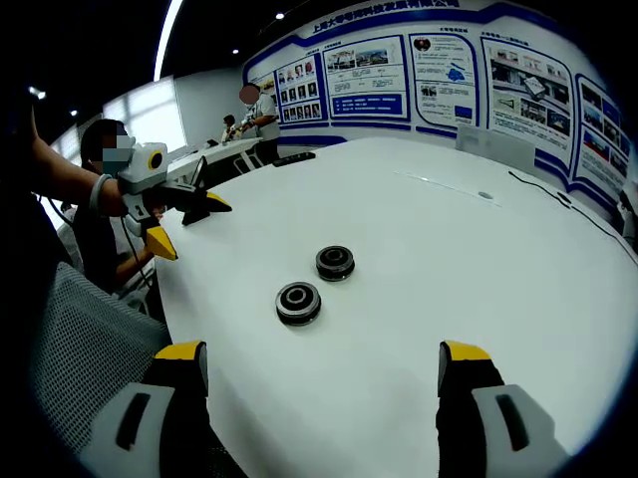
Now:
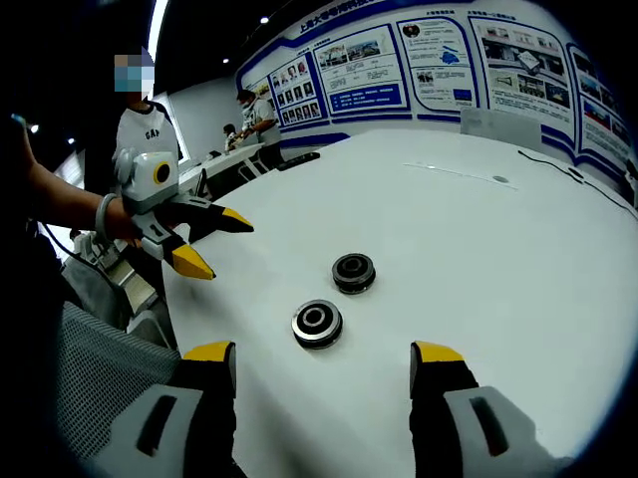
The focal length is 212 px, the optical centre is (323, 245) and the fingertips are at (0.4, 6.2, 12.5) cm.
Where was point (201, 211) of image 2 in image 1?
[188, 195]
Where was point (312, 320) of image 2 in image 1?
[294, 298]
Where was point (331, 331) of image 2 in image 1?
[310, 309]
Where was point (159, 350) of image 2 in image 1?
[149, 321]
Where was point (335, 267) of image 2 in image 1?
[318, 256]
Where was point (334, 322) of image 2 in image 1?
[313, 302]
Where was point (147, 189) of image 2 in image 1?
[141, 173]
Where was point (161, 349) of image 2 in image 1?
[151, 321]
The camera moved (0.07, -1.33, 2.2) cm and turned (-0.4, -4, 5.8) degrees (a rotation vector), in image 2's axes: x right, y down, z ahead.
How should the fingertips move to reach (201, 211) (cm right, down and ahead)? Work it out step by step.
Match in image 1: (188, 195)
Lens distortion: too large to triangulate
Estimated depth: about 22.7 cm
Right of the camera: about -14.9 cm
Down from the camera: about -4.2 cm
Offset = (right, down, depth) - fingertips = (-14.9, -4.2, 22.7) - (0.4, 6.2, 12.5) = (-15.3, -10.4, 10.2) cm
If I closed now, would that point be between the fingertips? no
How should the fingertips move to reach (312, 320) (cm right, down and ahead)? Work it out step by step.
Match in image 1: (294, 298)
Lens distortion: too large to triangulate
Estimated depth: about 16.7 cm
Right of the camera: about -0.9 cm
Down from the camera: about 6.2 cm
Offset = (right, down, depth) - fingertips = (-0.9, 6.2, 16.7) - (0.4, 6.2, 12.5) = (-1.3, 0.0, 4.2) cm
If I closed now, would that point be between the fingertips? no
